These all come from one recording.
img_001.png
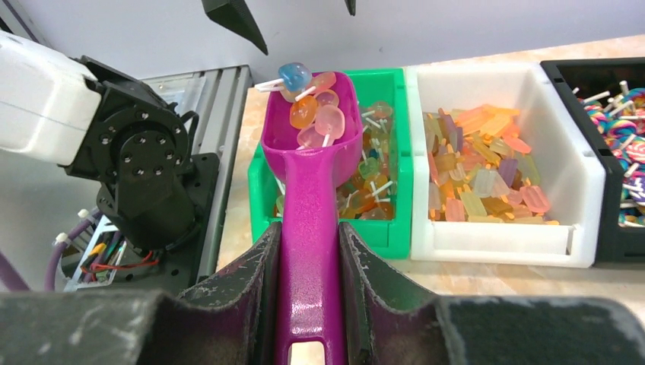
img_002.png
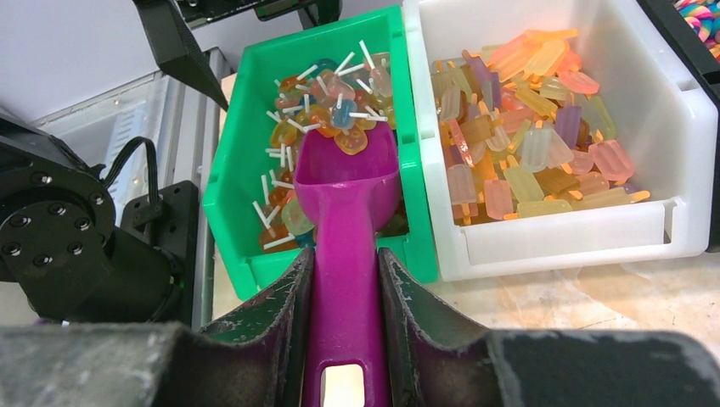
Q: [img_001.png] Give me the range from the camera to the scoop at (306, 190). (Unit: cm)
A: 14 cm
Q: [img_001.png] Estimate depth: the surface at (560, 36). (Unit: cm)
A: 50 cm
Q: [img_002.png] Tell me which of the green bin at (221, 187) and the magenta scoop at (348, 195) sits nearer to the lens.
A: The magenta scoop
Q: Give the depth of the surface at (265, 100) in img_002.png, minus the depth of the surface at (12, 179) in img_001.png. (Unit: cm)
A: -13 cm
